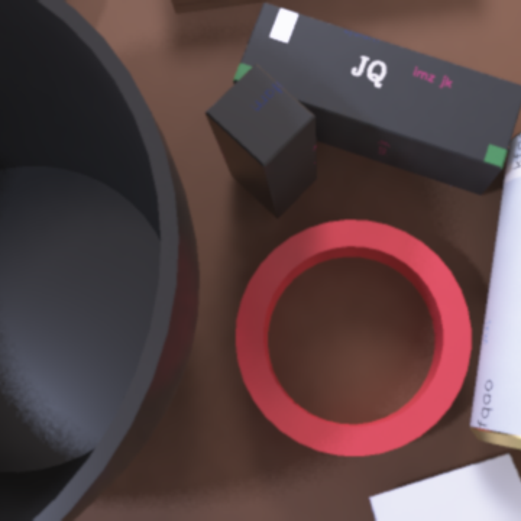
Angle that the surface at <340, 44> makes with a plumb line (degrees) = 90
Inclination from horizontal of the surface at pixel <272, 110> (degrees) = 0
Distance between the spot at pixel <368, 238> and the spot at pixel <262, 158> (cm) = 7
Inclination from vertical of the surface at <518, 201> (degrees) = 29
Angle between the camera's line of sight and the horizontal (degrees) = 78
